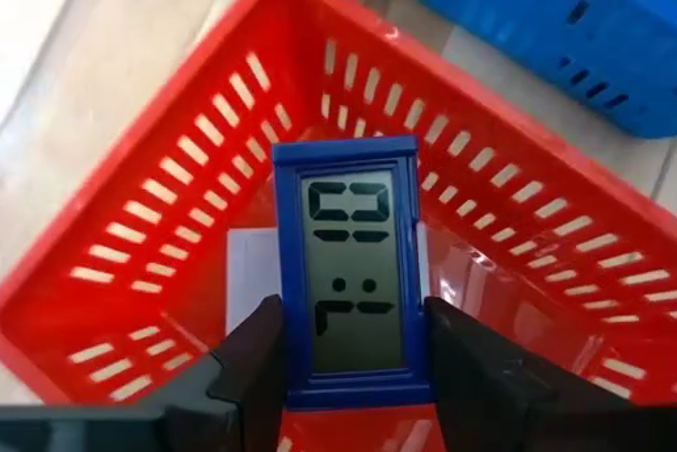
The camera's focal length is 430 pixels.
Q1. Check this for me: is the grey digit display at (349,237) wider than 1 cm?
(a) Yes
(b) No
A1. a

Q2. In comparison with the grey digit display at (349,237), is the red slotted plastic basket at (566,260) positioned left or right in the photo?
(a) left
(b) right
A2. b

